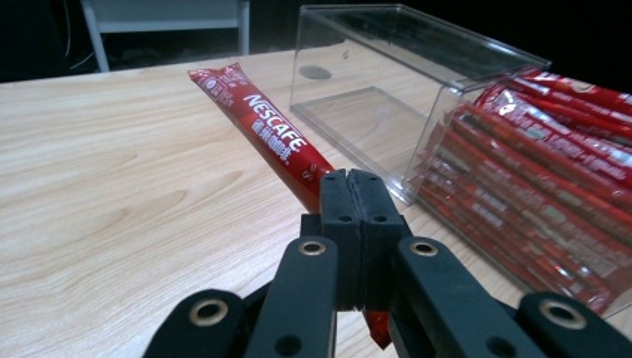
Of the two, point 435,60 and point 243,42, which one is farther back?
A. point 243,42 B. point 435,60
A. point 243,42
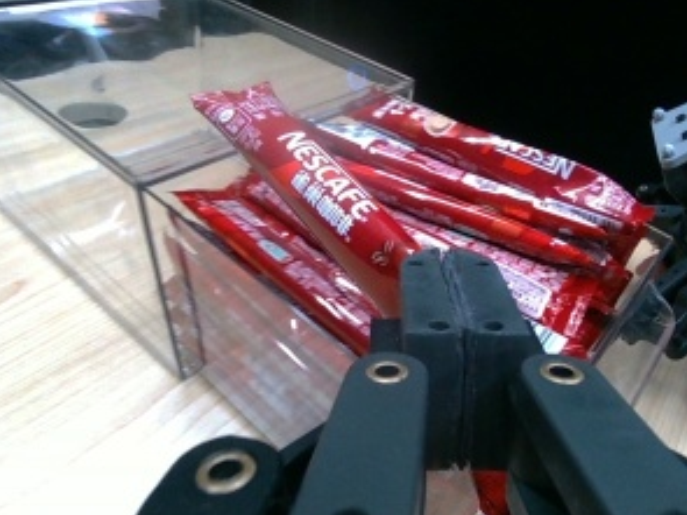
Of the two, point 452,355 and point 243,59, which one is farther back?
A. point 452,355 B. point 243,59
B. point 243,59
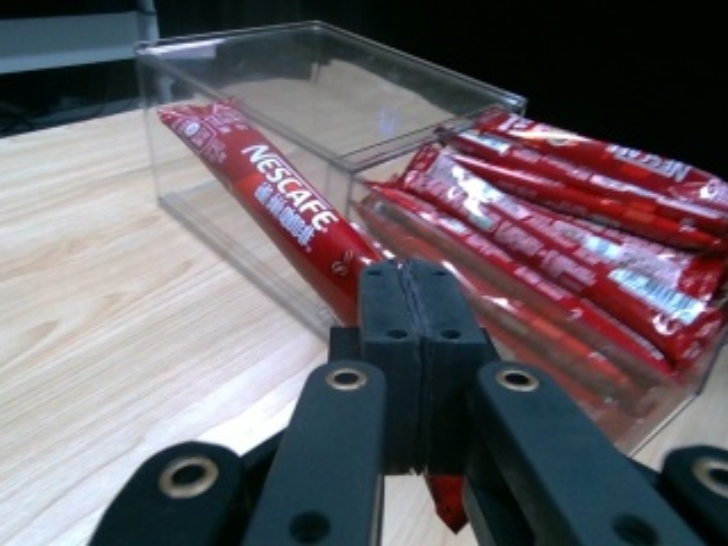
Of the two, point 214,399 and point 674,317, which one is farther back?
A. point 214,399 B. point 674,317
A. point 214,399
